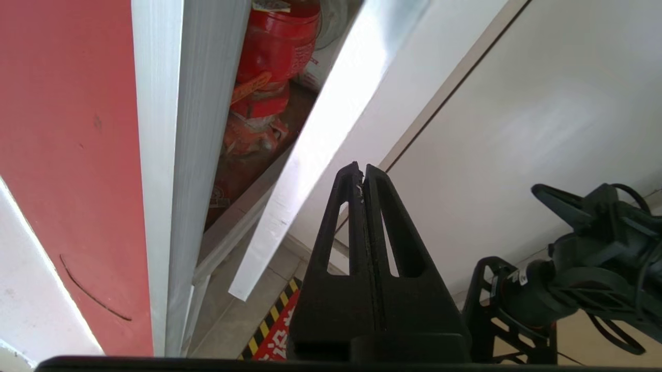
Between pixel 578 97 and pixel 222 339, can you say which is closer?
pixel 578 97

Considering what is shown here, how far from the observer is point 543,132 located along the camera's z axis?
715 millimetres

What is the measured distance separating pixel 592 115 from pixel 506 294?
423 mm

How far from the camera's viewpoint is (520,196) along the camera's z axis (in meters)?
0.83

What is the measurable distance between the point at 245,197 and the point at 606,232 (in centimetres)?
42.8

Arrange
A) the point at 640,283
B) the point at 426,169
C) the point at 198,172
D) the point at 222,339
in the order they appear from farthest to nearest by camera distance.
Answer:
the point at 222,339
the point at 426,169
the point at 640,283
the point at 198,172

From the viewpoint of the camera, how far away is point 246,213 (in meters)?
0.42

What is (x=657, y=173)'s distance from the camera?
678 mm

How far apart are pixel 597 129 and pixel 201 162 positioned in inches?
30.95

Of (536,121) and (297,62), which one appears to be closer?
(297,62)

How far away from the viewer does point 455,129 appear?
31.39 inches

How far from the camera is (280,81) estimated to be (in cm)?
40.8

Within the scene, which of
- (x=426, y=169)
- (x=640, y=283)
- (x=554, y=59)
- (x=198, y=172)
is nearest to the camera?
(x=198, y=172)

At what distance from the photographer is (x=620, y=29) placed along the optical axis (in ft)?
1.85

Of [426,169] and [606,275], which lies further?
[426,169]

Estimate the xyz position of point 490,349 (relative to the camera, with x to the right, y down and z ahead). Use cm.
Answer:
(23.5, 23.2, 48.6)

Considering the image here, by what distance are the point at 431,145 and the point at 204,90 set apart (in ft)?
2.53

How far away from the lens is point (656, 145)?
2.131 ft

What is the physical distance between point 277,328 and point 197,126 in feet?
4.93

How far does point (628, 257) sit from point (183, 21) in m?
0.48

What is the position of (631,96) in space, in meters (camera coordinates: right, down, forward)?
(0.560, -0.174, 0.616)

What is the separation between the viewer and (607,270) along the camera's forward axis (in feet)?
1.25

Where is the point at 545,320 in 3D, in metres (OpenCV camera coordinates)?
(0.312, 0.189, 0.481)
